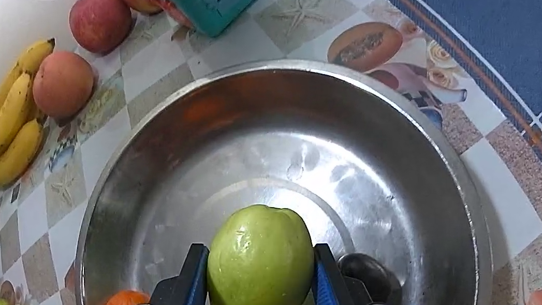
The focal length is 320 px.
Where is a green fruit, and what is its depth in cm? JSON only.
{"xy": [259, 272], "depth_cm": 9.8}
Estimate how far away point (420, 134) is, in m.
0.127
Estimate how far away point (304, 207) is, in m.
0.172
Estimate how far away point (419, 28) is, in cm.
17.4
